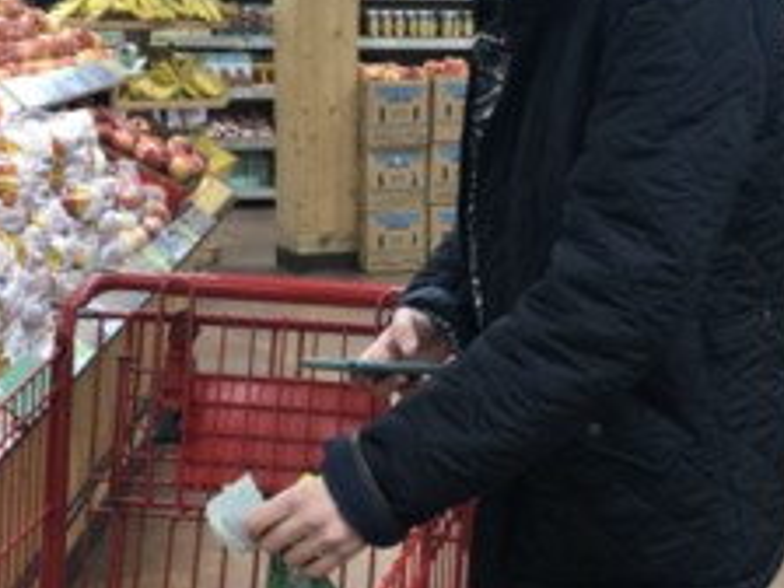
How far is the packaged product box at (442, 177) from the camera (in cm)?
896.1
